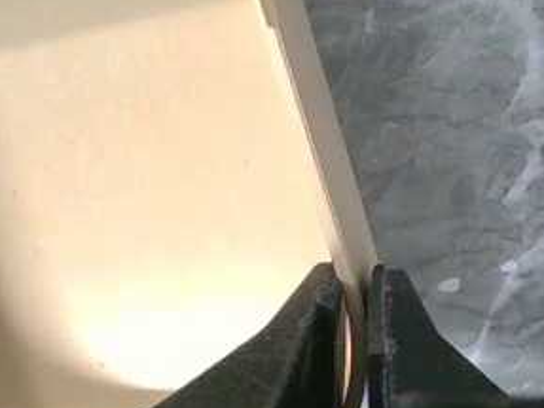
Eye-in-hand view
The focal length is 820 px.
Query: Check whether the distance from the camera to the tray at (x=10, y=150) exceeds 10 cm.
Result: yes
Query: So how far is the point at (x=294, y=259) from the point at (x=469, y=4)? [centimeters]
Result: about 6.4 cm
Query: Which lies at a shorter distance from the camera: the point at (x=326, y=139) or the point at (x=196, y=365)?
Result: the point at (x=326, y=139)
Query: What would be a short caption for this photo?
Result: Gripper at the edge of a beige tray
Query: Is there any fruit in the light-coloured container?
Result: No, there is no fruit to be seen in it.
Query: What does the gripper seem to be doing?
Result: It seems to be gripping the edge of a beige tray or box, perhaps to move it.
